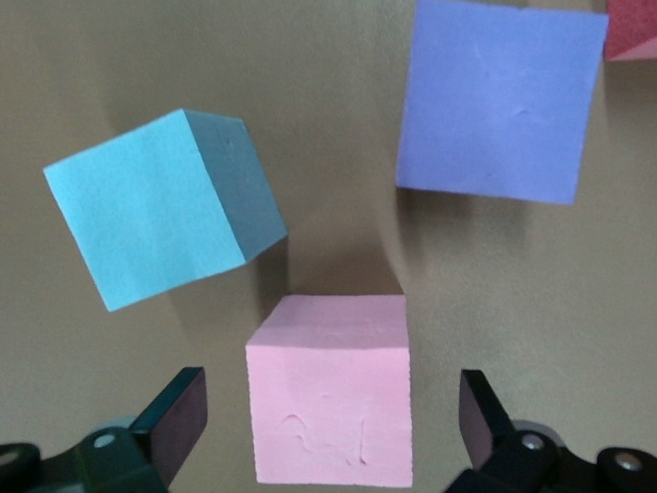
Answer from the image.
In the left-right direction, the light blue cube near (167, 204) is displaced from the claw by 5.9 centimeters to the left.
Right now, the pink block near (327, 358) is 1.5 centimeters from the gripper tips.
